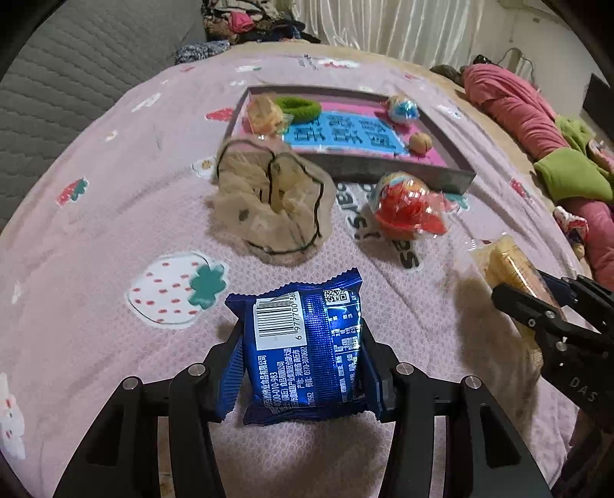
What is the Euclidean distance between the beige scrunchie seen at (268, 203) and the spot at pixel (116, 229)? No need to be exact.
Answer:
about 6 inches
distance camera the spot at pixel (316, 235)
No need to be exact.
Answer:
about 6 inches
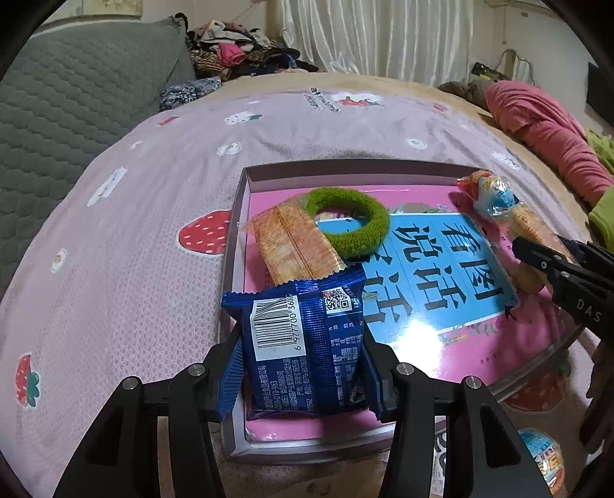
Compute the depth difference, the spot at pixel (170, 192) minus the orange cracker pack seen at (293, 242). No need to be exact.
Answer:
about 4 inches
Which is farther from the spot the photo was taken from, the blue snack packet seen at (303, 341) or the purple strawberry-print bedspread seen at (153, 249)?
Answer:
the purple strawberry-print bedspread
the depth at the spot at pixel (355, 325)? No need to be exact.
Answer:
about 4 inches
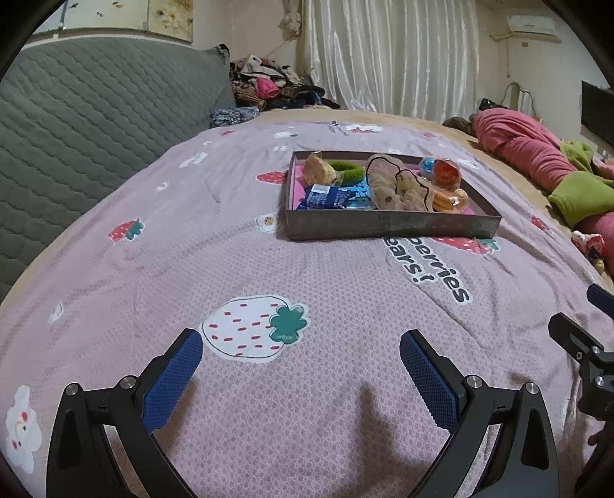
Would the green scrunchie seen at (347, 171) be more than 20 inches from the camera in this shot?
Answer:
no
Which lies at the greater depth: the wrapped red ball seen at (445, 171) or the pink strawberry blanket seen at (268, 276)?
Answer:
the wrapped red ball
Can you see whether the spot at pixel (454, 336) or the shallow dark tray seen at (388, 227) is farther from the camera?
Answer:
the shallow dark tray seen at (388, 227)
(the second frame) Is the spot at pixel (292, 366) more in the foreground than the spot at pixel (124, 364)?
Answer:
yes
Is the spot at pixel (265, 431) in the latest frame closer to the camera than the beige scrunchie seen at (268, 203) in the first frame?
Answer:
yes
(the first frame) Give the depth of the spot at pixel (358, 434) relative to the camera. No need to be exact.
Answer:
about 4 inches
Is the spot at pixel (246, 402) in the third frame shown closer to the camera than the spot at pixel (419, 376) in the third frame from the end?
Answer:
no
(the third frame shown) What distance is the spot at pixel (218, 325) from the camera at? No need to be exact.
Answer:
about 6 inches
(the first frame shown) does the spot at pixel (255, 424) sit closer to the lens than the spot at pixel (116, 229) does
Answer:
yes
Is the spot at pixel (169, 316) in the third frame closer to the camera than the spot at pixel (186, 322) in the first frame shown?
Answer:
no
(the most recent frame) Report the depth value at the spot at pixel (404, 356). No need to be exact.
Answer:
about 4 inches
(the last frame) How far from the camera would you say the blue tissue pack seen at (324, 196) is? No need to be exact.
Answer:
about 11 inches
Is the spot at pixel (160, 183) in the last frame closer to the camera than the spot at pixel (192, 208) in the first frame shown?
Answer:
no
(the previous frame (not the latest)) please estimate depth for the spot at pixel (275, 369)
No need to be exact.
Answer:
about 4 inches
